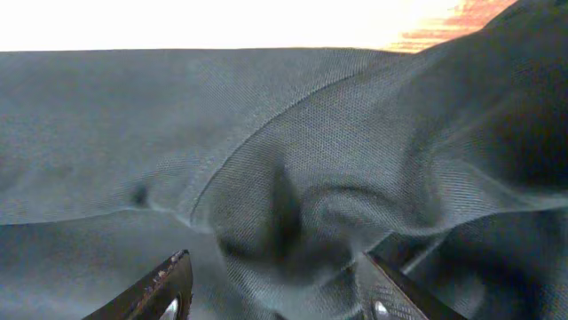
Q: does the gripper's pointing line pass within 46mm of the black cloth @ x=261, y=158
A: yes
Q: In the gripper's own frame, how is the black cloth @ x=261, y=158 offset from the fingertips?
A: 8mm left, 21mm up and 40mm forward
